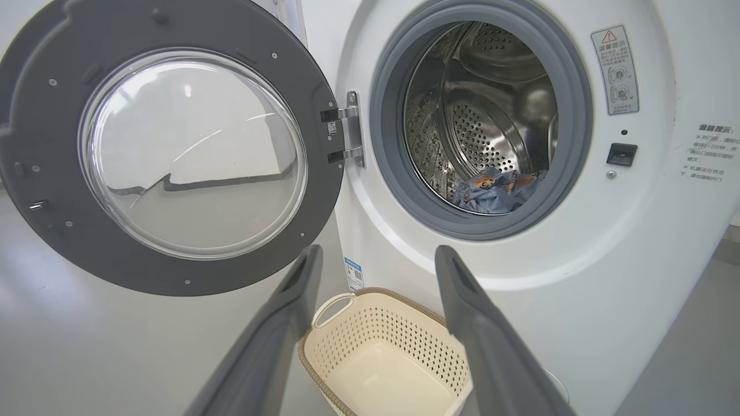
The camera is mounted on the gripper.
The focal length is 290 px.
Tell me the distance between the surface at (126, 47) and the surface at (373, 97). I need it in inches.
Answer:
Between the surface at (126, 47) and the surface at (373, 97), the distance is 12 inches.
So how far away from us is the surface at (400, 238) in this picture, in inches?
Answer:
Looking through the camera, the surface at (400, 238) is about 21 inches away.
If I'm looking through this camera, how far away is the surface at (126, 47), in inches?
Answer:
The surface at (126, 47) appears at a camera distance of 12 inches.
